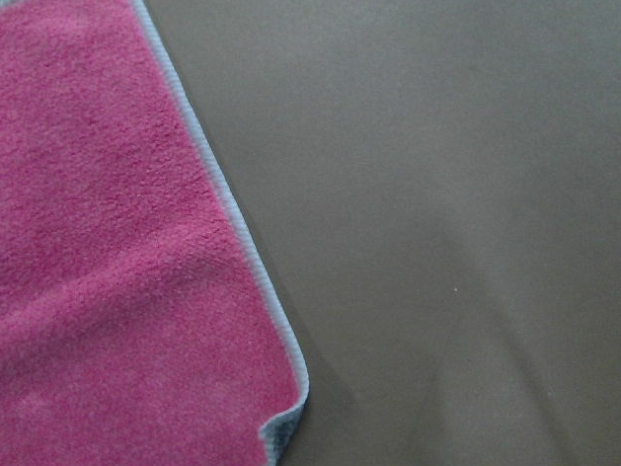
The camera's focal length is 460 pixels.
- What is the distance between the camera and the spot at 0,412?
A) 19.4 cm
B) 29.1 cm
C) 43.7 cm
- A) 19.4 cm
- Tell me the distance between the spot at 252,134 and the spot at 554,358.
A) 15.6 cm
B) 6.9 cm
C) 10.4 cm
- A) 15.6 cm
- Is the spot at 583,183 less than 47 cm from the camera?
A) No
B) Yes
- B) Yes
- Find the depth of the spot at 593,133.
A) 9.6 cm
B) 37.7 cm
C) 19.0 cm
D) 74.8 cm
- C) 19.0 cm
- Between the spot at 407,453 and the spot at 314,199, how far is it?
A) 2.3 cm
B) 11.1 cm
C) 5.1 cm
- B) 11.1 cm
- Need depth of the spot at 407,453 from the camera.
A) 28.8 cm
B) 18.5 cm
- B) 18.5 cm
- What depth would a depth sensor at the camera report for the spot at 554,358?
A) 10.5 cm
B) 18.4 cm
- B) 18.4 cm
- What's the length of the vector from the spot at 583,183 to the spot at 0,412?
A) 13.9 cm
B) 7.3 cm
C) 26.4 cm
- C) 26.4 cm
